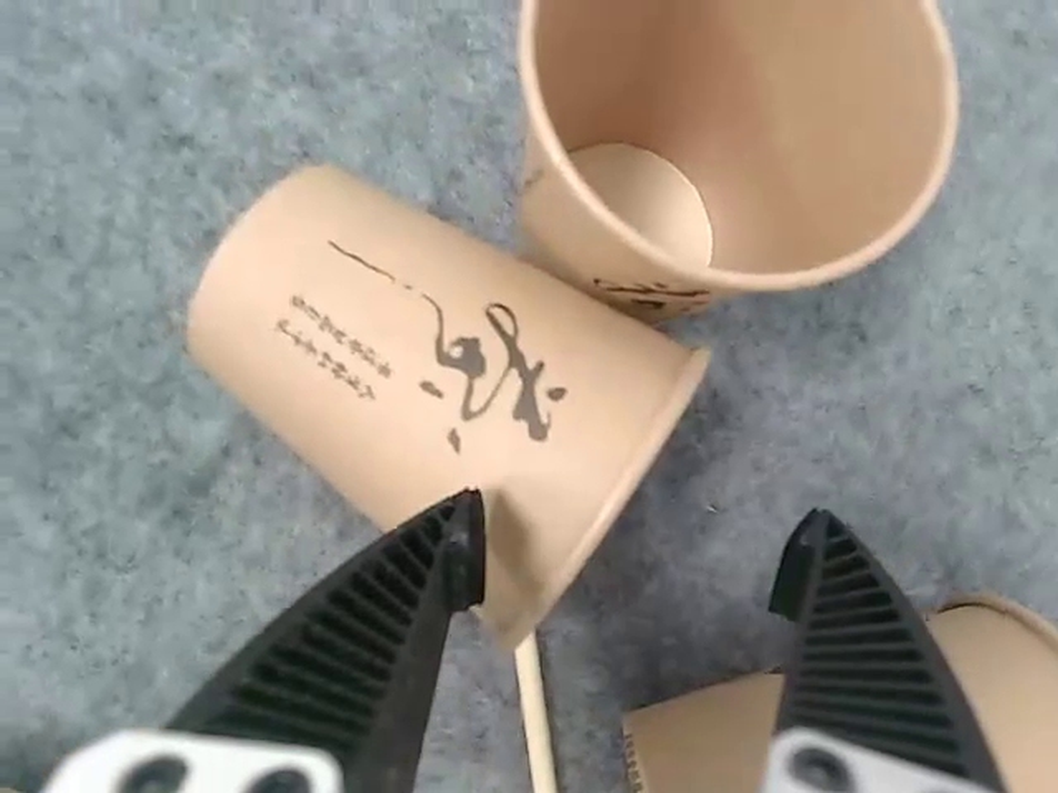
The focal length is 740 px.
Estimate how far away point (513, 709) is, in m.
0.180
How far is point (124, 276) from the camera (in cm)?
17.7
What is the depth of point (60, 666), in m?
0.165
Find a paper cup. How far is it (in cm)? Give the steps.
Pixel: (427, 367)
Endpoints: (220, 247), (620, 508)
Apparent size = √((620 - 220)² + (508 - 247)²) = 478 px
Actual size ≈ 9.9 cm
Distance from the camera = focal length · actual size / apparent size = 740 · 9.9 / 478 = 15.3 cm
